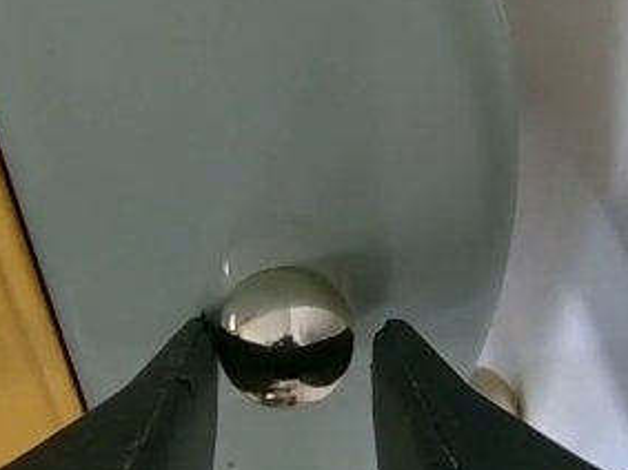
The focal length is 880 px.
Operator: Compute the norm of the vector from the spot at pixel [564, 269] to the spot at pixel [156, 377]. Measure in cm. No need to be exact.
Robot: 10
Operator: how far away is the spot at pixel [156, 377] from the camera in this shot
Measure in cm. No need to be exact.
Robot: 11
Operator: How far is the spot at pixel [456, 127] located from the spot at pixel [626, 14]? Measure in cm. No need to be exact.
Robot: 4
